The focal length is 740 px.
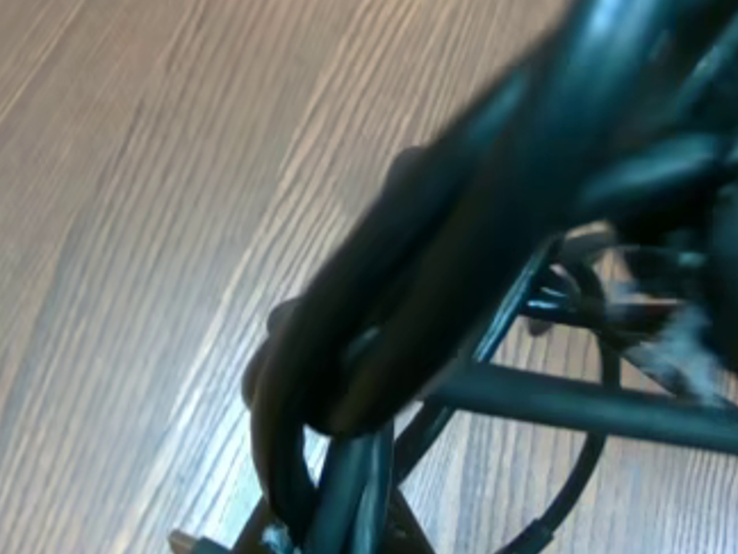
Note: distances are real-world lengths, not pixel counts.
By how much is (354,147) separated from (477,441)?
0.208 m

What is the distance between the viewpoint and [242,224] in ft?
1.578

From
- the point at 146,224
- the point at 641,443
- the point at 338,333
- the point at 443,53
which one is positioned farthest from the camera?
the point at 443,53

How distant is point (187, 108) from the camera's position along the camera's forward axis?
519 mm

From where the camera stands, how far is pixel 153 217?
0.488m

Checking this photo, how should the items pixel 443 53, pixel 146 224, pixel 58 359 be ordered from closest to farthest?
pixel 58 359 < pixel 146 224 < pixel 443 53

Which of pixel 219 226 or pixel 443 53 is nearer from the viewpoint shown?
pixel 219 226

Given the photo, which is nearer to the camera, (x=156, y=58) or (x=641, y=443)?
(x=641, y=443)

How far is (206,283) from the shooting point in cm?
46.7

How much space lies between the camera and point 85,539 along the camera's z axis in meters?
0.413

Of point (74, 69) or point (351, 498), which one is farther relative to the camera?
point (74, 69)

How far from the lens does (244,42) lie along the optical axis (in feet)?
1.766

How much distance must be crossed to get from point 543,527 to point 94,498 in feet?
0.822

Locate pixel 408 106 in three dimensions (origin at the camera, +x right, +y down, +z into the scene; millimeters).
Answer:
(27, -118, 508)

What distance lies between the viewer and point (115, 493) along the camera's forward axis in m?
0.421

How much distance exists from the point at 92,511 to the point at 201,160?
0.232 metres

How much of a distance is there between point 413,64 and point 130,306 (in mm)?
254

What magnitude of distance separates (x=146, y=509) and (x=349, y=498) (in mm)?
376

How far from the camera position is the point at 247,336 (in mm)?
452

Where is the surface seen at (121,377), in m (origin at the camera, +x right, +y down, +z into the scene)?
(-0.150, 0.061, 0.447)

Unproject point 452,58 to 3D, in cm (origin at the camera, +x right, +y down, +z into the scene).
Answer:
(5.8, -15.5, 52.1)

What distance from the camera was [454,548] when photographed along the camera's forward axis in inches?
15.77

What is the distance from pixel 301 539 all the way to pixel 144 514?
372mm
